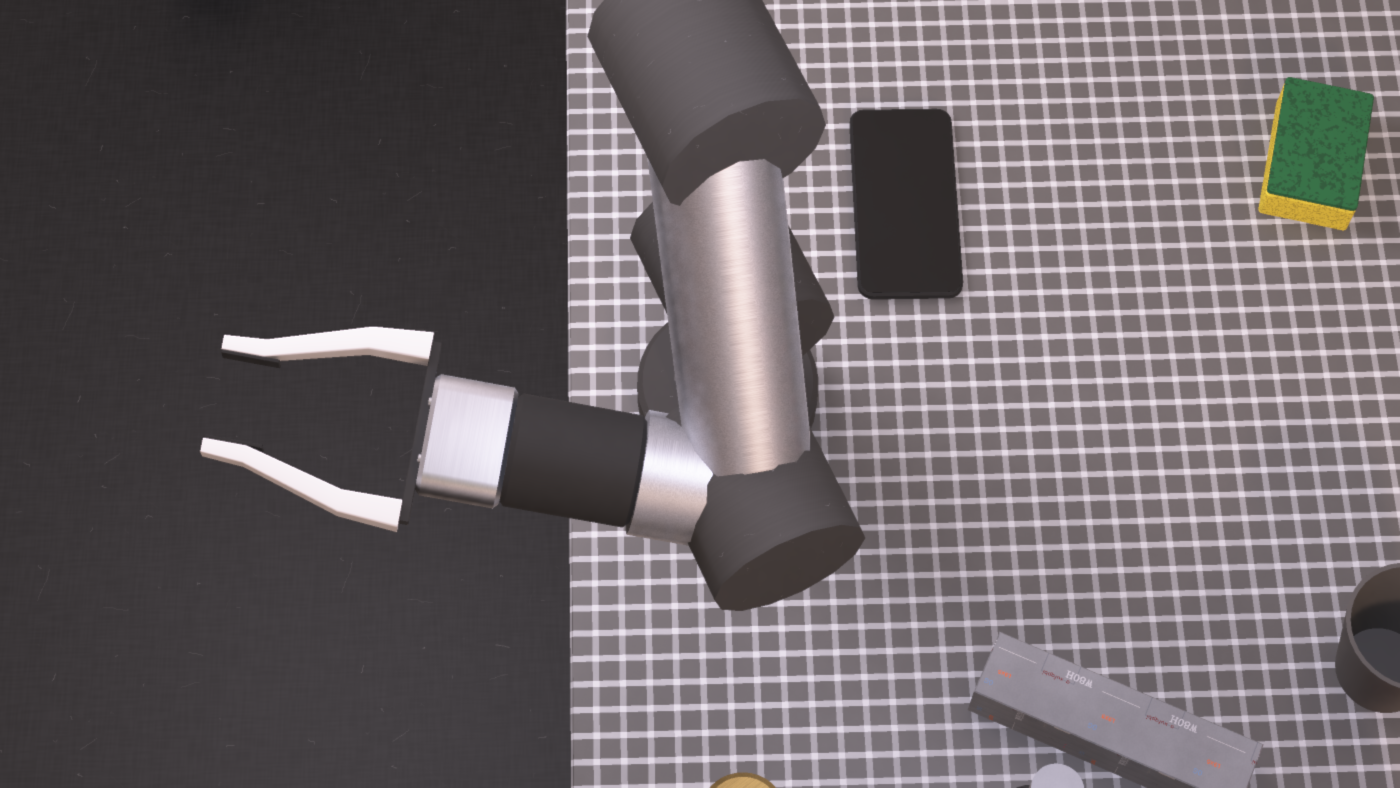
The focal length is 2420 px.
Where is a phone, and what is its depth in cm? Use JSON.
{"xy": [905, 204], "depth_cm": 178.4}
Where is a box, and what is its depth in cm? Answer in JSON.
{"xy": [1108, 722], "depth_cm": 158.2}
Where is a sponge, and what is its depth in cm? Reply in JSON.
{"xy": [1316, 153], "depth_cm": 177.3}
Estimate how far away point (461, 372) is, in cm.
249.6
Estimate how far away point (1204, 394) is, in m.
1.73
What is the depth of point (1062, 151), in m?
1.81
